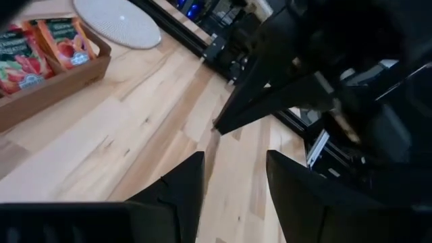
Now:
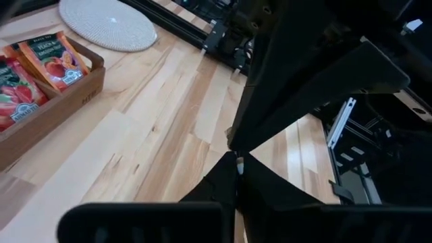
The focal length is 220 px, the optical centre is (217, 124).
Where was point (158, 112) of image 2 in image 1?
[153, 106]
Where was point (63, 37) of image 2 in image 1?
[77, 22]
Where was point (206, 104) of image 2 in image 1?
[199, 107]
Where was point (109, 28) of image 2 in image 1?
[118, 24]
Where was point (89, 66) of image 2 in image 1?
[96, 53]
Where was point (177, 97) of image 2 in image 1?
[173, 96]
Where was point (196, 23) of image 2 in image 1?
[198, 34]
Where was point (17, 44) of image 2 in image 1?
[35, 20]
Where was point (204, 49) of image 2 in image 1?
[203, 58]
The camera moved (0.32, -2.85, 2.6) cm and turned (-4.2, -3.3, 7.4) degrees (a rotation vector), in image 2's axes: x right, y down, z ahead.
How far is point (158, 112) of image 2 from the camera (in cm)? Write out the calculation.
Same point in image 1: (153, 106)
Lens distortion: small
Corrected for the turn = (153, 106) rotated by (4.2, 3.3, -7.4) degrees = (163, 98)
Parallax in y = 98 - 112 = -14 px
Pixels from centre = 98 - 124 = -26 px
Depth = (focal length * move down - pixels from centre * move ahead) / parallax = (220 * (-2.85) - (-26) * 2.6) / (-14) = (-627 - (-67.6)) / (-14) = -559.4 / (-14) = 40.0 cm
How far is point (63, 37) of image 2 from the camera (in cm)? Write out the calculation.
Same point in image 1: (77, 22)
Lens distortion: small
Corrected for the turn = (77, 22) rotated by (4.2, 3.3, -7.4) degrees = (77, 24)
Parallax in x = 77 - 63 = 14 px
Pixels from centre = 77 - 217 = -140 px
Depth = (focal length * move right - pixels from centre * move ahead) / parallax = (220 * 0.32 - (-140) * 2.6) / 14 = (70.4 - (-364)) / 14 = 434.4 / 14 = 31.0 cm
